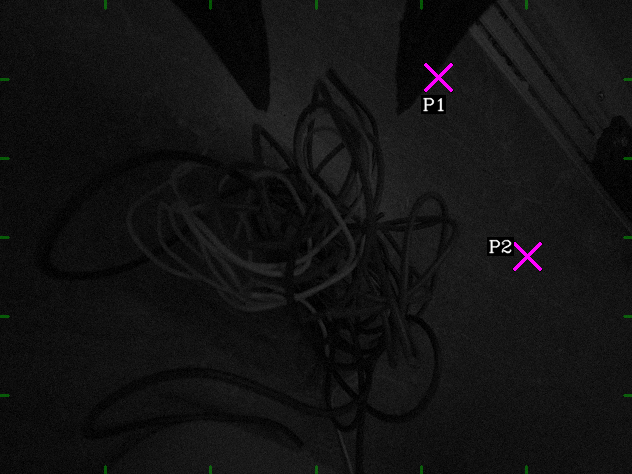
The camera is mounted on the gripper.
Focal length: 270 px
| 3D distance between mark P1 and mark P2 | 16 cm |
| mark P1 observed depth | 20 cm |
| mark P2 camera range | 23 cm |
